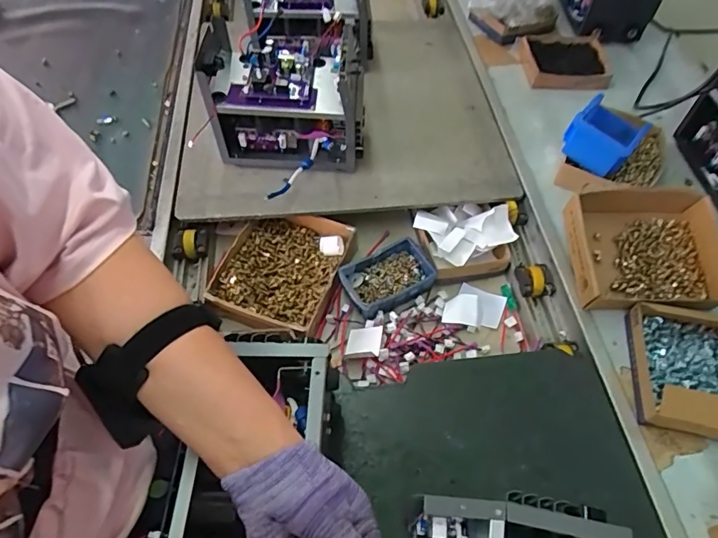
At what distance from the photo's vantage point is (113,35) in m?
1.12

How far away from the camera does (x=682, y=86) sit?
1109 mm

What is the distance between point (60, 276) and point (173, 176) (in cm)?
55.5

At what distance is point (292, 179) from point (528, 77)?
601 mm

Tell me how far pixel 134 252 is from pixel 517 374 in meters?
0.50

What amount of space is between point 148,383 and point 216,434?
6.1cm

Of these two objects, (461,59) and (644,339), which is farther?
(461,59)

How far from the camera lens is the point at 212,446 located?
1.090 ft

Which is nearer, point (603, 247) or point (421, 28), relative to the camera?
point (603, 247)

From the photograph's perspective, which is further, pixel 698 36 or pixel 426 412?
pixel 698 36

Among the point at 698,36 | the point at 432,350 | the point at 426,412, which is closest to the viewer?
the point at 426,412

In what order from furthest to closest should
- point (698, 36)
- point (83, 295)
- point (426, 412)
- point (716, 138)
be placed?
point (698, 36), point (716, 138), point (426, 412), point (83, 295)

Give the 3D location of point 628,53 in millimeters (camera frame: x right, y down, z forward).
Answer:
(671, -534, 1138)

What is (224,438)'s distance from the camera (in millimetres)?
331

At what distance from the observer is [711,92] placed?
0.81 m

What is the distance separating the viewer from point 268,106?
760 mm

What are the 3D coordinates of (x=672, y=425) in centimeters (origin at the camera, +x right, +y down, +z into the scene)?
(40.2, 20.0, 57.6)

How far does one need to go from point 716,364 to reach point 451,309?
38.0 centimetres

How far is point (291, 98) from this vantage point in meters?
0.78

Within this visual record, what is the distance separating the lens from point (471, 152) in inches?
35.92

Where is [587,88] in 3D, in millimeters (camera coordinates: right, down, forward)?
(498, -392, 1000)

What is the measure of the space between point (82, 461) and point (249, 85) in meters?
0.58

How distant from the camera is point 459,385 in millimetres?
634
